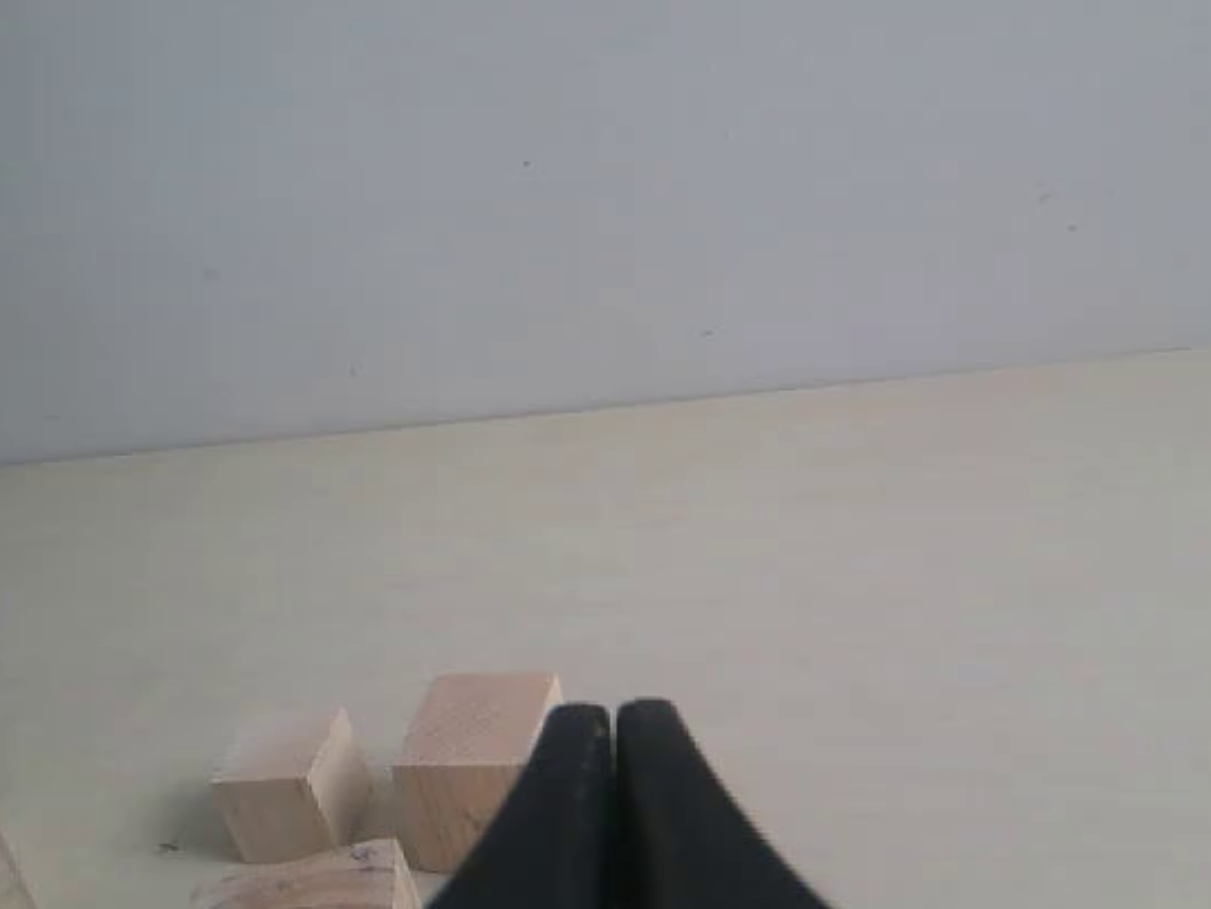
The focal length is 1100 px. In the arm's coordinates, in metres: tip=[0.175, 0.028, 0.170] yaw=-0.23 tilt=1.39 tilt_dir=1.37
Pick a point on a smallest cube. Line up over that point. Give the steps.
Smallest cube: pixel (290, 782)
Where the gripper would land: below the image
Offset right in the image ≈ -0.139 m
Offset up in the image ≈ 0.192 m
Image right, in the arm's axes = (cos(yaw), sin(yaw)) = (cos(-0.23), sin(-0.23)) = (0.974, -0.228)
Image up, in the arm's axes = (-sin(yaw), cos(yaw)) = (0.228, 0.974)
Move = offset right * image right + offset up * image up = -0.139 * (0.974, -0.228) + 0.192 * (0.228, 0.974) = (-0.092, 0.219) m
Target = tip + move = (0.175, 0.028) + (-0.092, 0.219) = (0.083, 0.247) m
Length of the move = sqrt((-0.092)^2 + 0.219^2) = 0.238 m
Lined up to begin with (within 0.02 m)? 0.238 >= 0.02, so no
